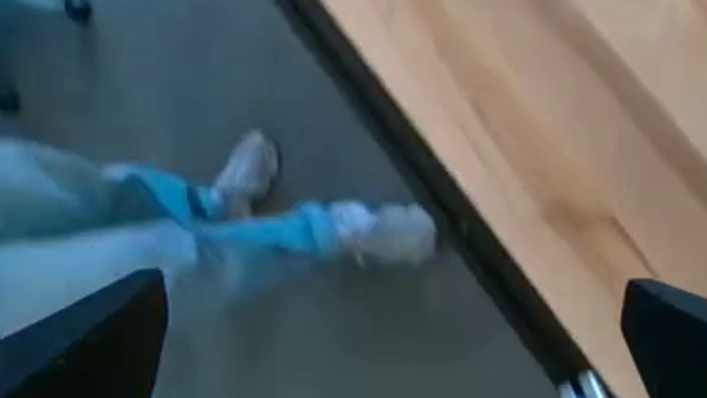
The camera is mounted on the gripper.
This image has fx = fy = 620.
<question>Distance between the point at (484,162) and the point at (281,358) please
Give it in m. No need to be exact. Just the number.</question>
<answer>1.2</answer>
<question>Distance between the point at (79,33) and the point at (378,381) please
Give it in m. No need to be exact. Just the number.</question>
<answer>1.2</answer>
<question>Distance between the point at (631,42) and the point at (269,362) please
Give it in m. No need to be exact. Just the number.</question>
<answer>1.3</answer>
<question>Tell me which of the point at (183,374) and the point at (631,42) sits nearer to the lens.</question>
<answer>point at (631,42)</answer>
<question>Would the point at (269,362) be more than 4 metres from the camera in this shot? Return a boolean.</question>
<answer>False</answer>
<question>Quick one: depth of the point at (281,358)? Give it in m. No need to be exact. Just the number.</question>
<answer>1.4</answer>
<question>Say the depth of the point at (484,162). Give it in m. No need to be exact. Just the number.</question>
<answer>0.3</answer>
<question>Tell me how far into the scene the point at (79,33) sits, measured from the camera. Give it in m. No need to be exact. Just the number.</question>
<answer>1.6</answer>
